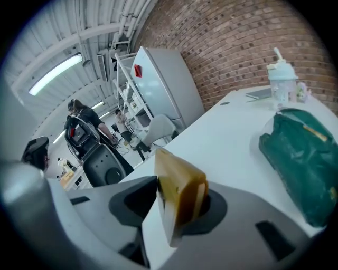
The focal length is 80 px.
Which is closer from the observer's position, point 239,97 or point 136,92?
point 239,97

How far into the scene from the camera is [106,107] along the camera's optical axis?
13.682 ft

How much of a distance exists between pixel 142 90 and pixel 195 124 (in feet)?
3.217

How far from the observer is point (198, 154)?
18.7 cm

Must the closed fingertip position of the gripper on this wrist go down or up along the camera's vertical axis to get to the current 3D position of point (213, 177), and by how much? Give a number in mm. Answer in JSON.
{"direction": "down", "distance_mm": 19}

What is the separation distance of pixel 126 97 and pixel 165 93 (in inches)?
53.98

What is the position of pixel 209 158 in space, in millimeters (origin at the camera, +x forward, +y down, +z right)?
(160, 47, 87)

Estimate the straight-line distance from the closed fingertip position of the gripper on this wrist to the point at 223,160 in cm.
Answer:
11.9

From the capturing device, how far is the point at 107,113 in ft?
14.226

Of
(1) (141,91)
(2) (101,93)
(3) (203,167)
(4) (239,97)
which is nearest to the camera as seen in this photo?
(3) (203,167)

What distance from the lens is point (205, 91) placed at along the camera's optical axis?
0.990m

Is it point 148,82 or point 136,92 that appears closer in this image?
point 148,82

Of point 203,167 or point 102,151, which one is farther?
point 102,151

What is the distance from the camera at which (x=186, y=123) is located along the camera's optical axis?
0.886m

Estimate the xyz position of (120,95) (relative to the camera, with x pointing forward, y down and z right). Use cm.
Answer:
(225.0, -134.8, -162.7)

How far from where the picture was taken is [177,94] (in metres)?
0.786

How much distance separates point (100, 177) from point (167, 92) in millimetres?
1005

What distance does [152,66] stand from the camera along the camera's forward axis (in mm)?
602

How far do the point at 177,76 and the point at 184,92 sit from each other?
0.198m

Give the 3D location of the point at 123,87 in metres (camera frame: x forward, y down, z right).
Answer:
(1.728, -1.295, -1.197)

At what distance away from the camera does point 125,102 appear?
1834 millimetres

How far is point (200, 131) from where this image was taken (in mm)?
272

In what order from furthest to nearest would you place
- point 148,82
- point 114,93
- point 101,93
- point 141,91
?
point 101,93, point 114,93, point 141,91, point 148,82

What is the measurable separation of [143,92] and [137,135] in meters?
1.549

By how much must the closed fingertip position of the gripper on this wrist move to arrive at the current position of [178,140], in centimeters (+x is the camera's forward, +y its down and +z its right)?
(18.6, -3.9, 4.1)

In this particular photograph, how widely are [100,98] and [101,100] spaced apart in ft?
0.829

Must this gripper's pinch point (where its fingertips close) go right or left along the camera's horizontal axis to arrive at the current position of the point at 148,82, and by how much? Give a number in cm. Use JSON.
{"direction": "left", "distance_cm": 23.6}
